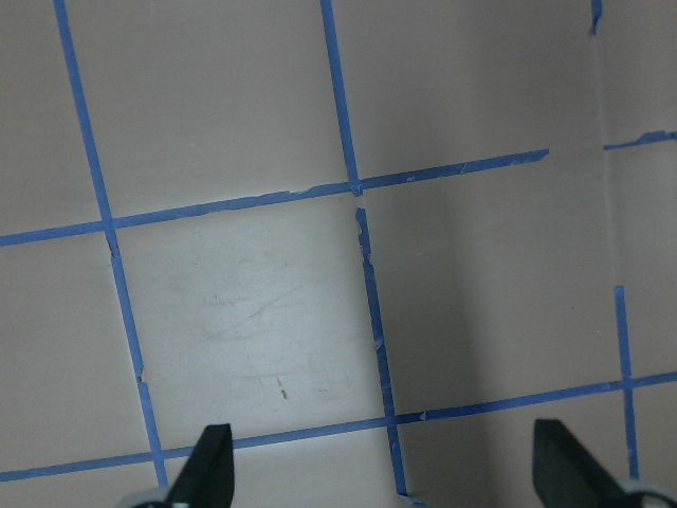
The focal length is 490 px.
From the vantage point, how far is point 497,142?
464mm

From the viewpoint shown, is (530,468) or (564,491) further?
(530,468)

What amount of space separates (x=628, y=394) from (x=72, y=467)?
22.64 inches

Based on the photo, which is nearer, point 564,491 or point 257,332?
point 564,491

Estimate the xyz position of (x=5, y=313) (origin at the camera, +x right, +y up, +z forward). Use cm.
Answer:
(-33.2, -5.7, 48.4)

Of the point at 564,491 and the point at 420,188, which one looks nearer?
the point at 564,491

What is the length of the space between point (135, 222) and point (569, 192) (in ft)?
1.370

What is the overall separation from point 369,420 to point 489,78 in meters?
0.352

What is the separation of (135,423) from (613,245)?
1.665 ft

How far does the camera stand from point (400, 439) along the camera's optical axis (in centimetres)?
50.2

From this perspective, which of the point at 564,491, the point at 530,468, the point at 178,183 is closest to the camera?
the point at 564,491

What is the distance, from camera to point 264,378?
0.494 m

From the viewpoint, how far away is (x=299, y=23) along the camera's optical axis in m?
0.449

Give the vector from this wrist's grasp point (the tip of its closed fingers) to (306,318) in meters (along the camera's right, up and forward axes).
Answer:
(-0.047, -0.004, 0.325)

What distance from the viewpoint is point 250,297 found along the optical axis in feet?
1.584

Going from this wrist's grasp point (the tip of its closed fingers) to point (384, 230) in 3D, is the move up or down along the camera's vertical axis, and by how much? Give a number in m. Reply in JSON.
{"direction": "up", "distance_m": 0.083}

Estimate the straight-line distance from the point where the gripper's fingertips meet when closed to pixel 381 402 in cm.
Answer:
35.0

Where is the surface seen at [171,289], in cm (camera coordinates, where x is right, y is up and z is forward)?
(-16.6, -3.3, 48.1)

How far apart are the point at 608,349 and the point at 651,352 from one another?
1.71 inches

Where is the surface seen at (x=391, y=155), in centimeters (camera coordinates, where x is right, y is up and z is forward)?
(4.8, 9.6, 46.5)

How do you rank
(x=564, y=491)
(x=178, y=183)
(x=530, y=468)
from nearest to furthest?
1. (x=564, y=491)
2. (x=178, y=183)
3. (x=530, y=468)

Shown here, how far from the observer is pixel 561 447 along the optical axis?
12.6 cm

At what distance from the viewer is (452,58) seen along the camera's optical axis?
45.4cm

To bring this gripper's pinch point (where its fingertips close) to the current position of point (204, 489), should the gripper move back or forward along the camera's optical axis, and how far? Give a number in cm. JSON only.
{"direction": "back", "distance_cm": 4.4}

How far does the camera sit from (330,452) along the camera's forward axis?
1.652ft

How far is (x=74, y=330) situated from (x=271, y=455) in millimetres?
234

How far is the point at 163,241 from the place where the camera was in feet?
1.560
